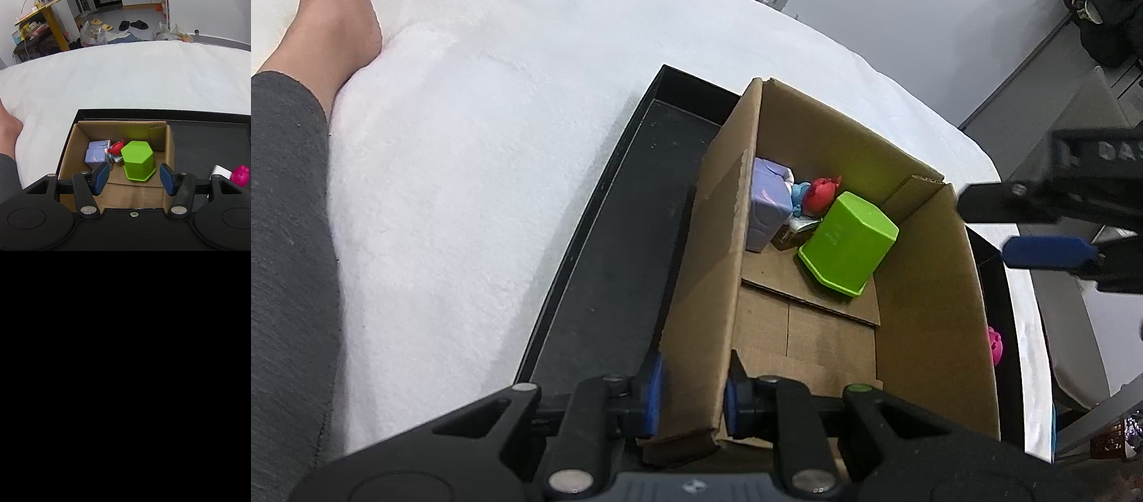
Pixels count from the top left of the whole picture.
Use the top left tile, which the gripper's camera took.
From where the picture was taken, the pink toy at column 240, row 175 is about 0.19 m away.
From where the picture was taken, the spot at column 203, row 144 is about 0.27 m away.
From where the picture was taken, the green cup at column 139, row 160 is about 0.22 m away.
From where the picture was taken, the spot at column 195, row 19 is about 1.02 m away.
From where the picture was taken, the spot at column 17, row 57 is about 1.19 m away.
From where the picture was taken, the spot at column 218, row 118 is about 0.28 m away.
